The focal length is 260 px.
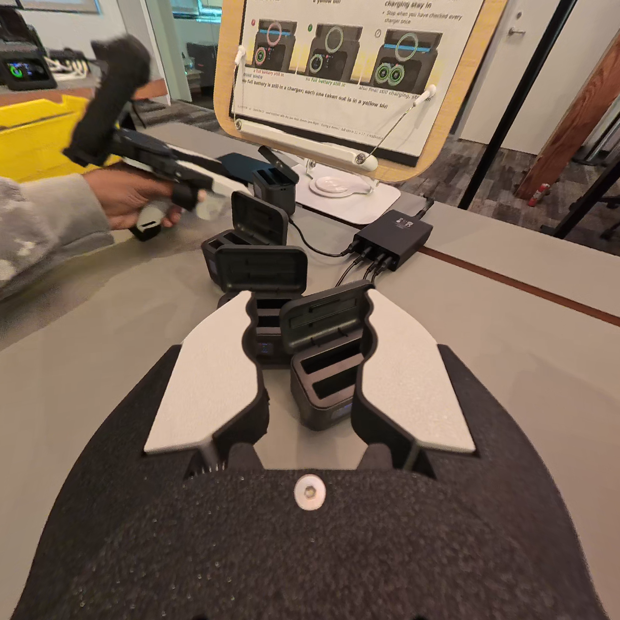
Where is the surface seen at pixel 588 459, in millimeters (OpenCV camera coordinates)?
(215, 115, 201)

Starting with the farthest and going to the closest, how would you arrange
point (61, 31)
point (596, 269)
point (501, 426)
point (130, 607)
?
point (61, 31) → point (596, 269) → point (501, 426) → point (130, 607)

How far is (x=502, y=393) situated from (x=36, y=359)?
417 mm

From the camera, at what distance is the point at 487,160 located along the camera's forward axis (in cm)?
120.5

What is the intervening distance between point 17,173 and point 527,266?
2.267 ft

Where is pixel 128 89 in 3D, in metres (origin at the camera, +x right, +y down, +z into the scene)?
(-0.172, -0.209, 0.247)

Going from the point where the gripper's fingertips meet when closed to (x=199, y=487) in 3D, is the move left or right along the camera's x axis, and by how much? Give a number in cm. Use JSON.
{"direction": "left", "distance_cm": 2.1}

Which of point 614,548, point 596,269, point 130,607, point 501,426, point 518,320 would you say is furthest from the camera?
point 596,269

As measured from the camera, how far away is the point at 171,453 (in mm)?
60

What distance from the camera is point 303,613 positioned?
3.7 centimetres

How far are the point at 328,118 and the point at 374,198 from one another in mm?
175

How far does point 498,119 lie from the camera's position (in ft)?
9.427

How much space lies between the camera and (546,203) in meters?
2.063

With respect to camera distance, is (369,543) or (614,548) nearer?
(369,543)

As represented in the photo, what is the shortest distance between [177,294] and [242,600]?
11.63 inches

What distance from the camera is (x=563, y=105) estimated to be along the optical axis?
2.555 m

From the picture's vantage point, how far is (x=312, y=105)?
32.6cm

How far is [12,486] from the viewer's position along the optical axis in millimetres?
171

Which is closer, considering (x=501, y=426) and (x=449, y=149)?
(x=501, y=426)

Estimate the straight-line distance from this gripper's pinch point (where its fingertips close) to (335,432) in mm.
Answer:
122

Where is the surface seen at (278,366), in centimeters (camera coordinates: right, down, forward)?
(-2.9, 5.2, 23.9)

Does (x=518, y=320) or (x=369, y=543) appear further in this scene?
(x=518, y=320)

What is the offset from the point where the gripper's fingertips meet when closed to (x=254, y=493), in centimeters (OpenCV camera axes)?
(-1.1, 4.3, -9.5)

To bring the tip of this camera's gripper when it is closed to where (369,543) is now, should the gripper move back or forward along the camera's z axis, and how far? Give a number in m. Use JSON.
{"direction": "back", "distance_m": 0.101}

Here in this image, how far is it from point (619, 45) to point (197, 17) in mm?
4439

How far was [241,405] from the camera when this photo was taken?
0.230ft

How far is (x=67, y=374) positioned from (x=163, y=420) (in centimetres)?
23.4
